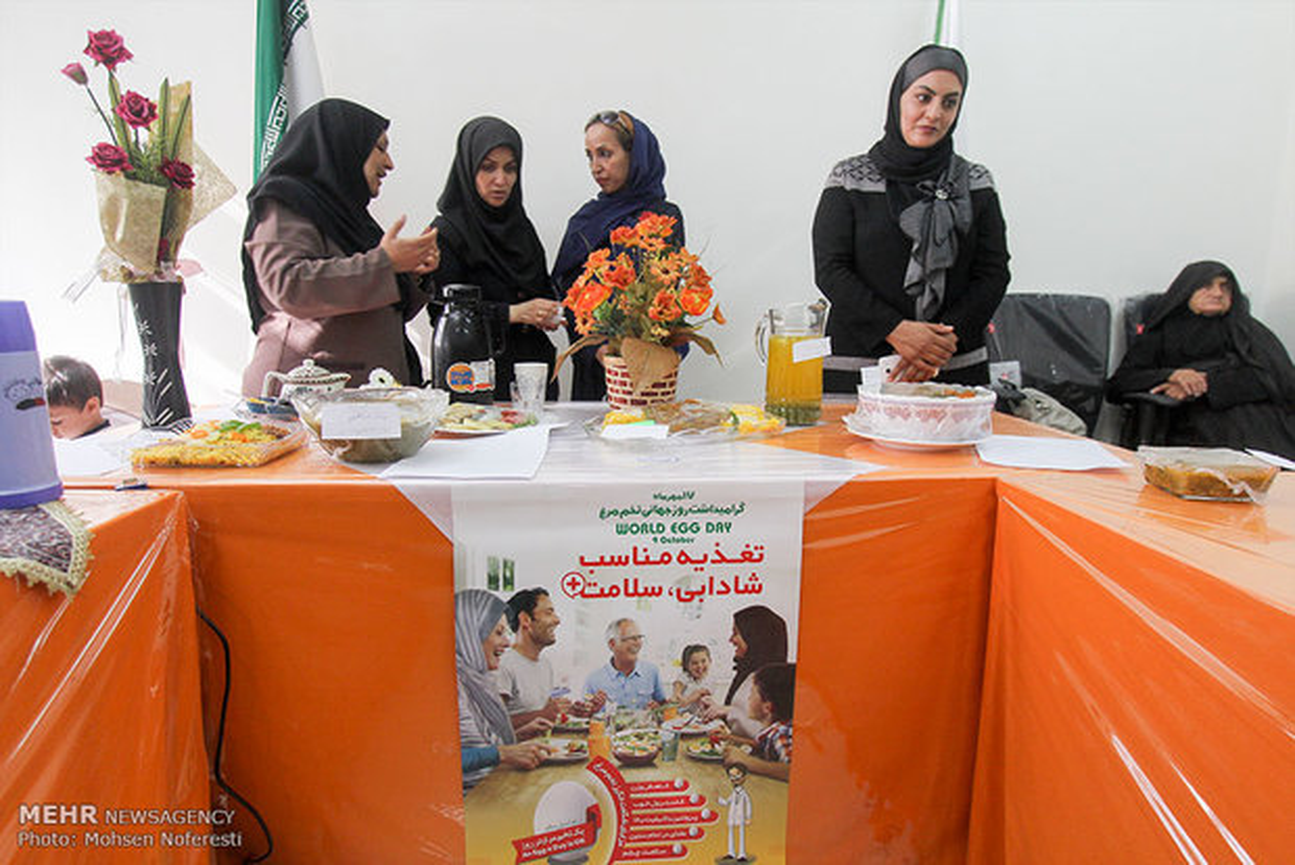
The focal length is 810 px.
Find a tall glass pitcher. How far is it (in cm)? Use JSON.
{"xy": [794, 360], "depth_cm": 173.9}
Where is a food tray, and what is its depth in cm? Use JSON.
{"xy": [686, 425], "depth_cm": 161.9}
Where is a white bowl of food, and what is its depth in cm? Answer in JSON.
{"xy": [926, 412], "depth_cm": 148.6}
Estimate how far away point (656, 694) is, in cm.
135.1
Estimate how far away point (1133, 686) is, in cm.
108.9
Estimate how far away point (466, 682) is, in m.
1.317
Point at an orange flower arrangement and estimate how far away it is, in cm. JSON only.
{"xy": [642, 299], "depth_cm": 163.6}
